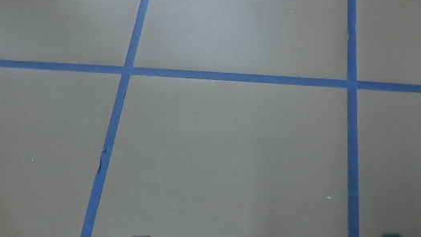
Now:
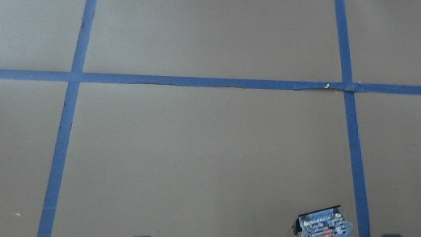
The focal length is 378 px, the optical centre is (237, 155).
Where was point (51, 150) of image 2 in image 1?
[343, 146]
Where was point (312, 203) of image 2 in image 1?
out of view
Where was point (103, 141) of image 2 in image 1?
[386, 141]
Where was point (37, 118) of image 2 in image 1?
[326, 119]
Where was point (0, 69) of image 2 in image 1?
[287, 75]
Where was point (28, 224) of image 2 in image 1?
[338, 207]
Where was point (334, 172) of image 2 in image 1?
out of view
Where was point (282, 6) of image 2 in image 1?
out of view
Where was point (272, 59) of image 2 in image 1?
out of view
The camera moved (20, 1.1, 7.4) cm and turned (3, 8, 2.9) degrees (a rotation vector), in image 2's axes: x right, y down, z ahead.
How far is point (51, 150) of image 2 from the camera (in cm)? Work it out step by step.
In image 1: (343, 146)
Lens distortion: small
With the camera's turn undone = (343, 146) rotated by (-3, -8, -2.9) degrees = (288, 162)
Shift in x = 288 - 51 = 237 px
Pixels from centre = 288 - 237 = 51 px
Depth = (focal length × move right - pixels from centre × move ahead) / shift = (378 × 20 - 51 × 7.4) / 237 = (7560 - 377.4) / 237 = 7182.6 / 237 = 30.3 cm
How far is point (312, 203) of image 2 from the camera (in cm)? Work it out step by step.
In image 1: out of view, so can't triangulate
Depth by eye ≈ 29.8 cm
